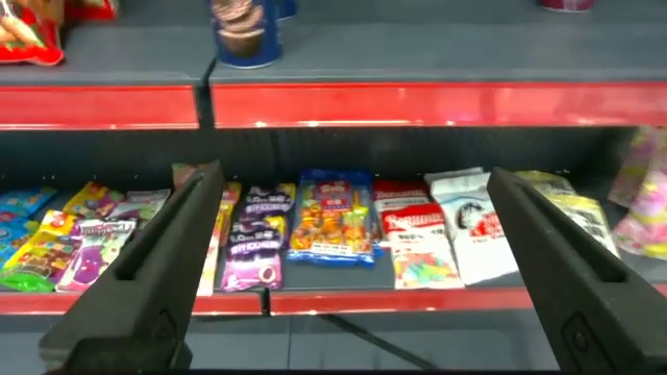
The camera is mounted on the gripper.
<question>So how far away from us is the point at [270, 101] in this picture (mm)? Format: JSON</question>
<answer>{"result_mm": 320}</answer>
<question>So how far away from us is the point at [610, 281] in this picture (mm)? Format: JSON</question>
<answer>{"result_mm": 80}</answer>
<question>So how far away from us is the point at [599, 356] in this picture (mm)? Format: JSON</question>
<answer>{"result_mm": 73}</answer>
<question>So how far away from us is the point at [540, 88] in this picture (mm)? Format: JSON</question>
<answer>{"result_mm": 319}</answer>
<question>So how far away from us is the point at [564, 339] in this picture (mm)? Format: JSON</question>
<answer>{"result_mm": 86}</answer>
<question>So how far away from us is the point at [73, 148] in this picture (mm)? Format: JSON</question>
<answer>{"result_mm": 744}</answer>
